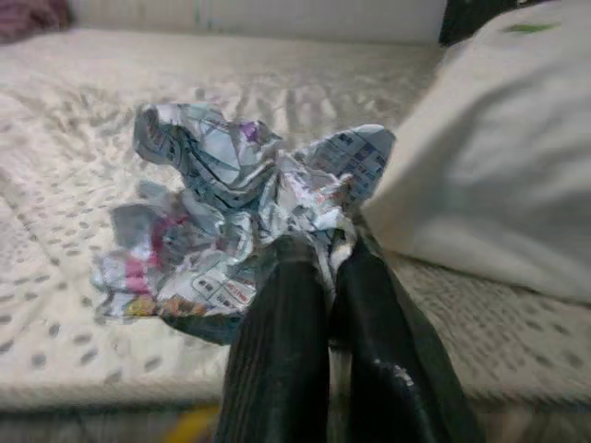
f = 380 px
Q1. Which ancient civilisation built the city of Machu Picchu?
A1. Machu Picchu was built by the Inca civilisation.

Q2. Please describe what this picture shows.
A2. The picture shows two dark gripper fingers reaching towards a crumpled piece of printed paper on a pale, patterned surface, with a large white object on the right.

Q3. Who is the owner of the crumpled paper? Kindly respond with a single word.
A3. Unknown

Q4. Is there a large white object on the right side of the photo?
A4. Yes, there is a large white object on the right side.

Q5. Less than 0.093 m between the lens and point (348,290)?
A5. yes

